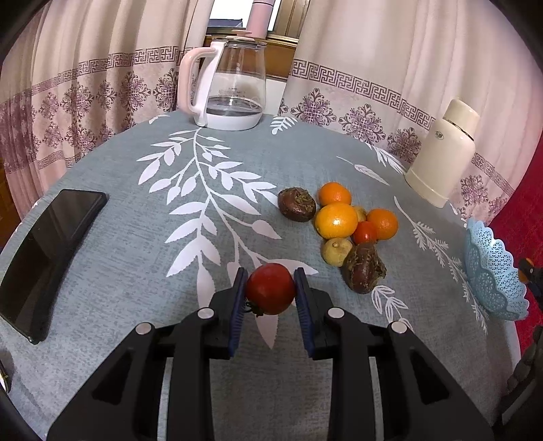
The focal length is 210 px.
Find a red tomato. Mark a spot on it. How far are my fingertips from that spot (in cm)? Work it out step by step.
Where the fingertips would meet: at (269, 277), depth ≈ 13.1 cm
Red tomato: at (270, 289), depth ≈ 10.3 cm
Forward = object depth − fingertip depth = 10.3 − 13.1 = -2.8 cm
Right of the fingertips ≈ 0.1 cm
Down from the fingertips ≈ -0.1 cm
Total distance = √(forward² + right² + down²) = √((-2.8)² + 0.1² + (-0.1)²) = 2.8 cm
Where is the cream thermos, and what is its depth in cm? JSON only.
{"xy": [441, 159], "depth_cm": 31.4}
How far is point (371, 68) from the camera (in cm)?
40.8
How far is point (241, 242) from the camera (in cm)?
17.7
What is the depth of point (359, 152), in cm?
42.7
